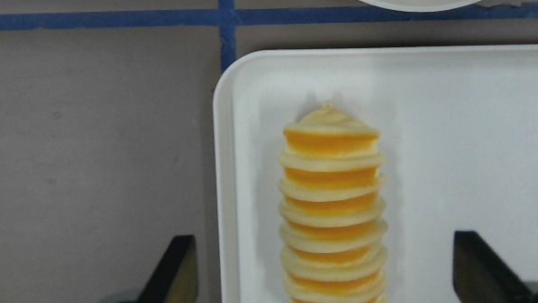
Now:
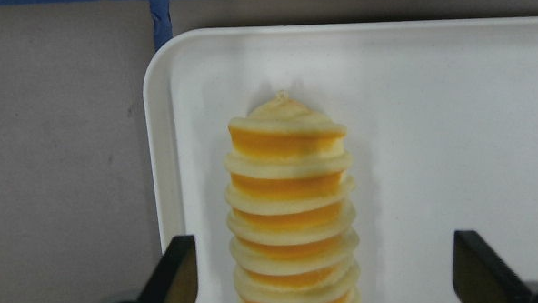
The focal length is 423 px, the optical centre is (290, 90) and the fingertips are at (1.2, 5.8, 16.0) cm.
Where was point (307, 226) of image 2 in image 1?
[350, 211]
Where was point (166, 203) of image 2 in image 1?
[225, 196]
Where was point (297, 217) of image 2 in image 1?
[342, 203]
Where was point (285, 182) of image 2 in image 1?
[334, 174]
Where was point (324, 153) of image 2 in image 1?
[364, 151]
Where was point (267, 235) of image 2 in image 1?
[317, 218]
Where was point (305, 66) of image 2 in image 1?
[344, 82]
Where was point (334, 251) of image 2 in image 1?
[370, 233]
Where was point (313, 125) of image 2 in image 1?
[356, 128]
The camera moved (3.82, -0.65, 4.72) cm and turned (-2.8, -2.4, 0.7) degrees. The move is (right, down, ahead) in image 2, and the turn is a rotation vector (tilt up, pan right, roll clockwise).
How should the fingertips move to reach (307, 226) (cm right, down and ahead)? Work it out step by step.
Match in image 1: (350, 211)
Lens distortion: small
Corrected for the turn = (350, 211) rotated by (2.8, 2.4, -0.7) degrees = (369, 189)
Parallax in x = 369 - 307 = 62 px
Pixels from centre = 369 - 290 = 79 px
Depth = (focal length · move right - pixels from centre · move ahead) / parallax = (423 · 3.82 - 79 · 4.72) / 62 = (1615.86 - 372.88) / 62 = 1242.98 / 62 = 20.0 cm
Right of the camera = (x - centre x) · depth / focal length = (307 - 290) · 20.0 / 423 = 0.8 cm
Down from the camera = (y - centre y) · depth / focal length = (226 - 90) · 20.0 / 423 = 6.4 cm
From the fingertips = (right, down, depth) - fingertips = (0.8, 6.4, 20.0) - (1.2, 5.8, 16.0) = (-0.4, 0.6, 4.0) cm
Would closing now pinch that exact spot? no
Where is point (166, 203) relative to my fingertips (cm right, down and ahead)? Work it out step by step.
Match in image 1: (225, 196)
Lens distortion: small
Corrected for the turn = (225, 196) rotated by (2.8, 2.4, -0.7) degrees = (245, 174)
Parallax in x = 245 - 166 = 79 px
Pixels from centre = 245 - 290 = -45 px
Depth = (focal length · move right - pixels from centre · move ahead) / parallax = (423 · 3.82 - (-45) · 4.72) / 79 = (1615.86 - (-212.4)) / 79 = 1828.26 / 79 = 23.1 cm
Right of the camera = (x - centre x) · depth / focal length = (166 - 290) · 23.1 / 423 = -6.8 cm
Down from the camera = (y - centre y) · depth / focal length = (203 - 90) · 23.1 / 423 = 6.2 cm
From the fingertips = (right, down, depth) - fingertips = (-6.8, 6.2, 23.1) - (1.2, 5.8, 16.0) = (-8.0, 0.4, 7.1) cm
Would closing now pinch that exact spot? no
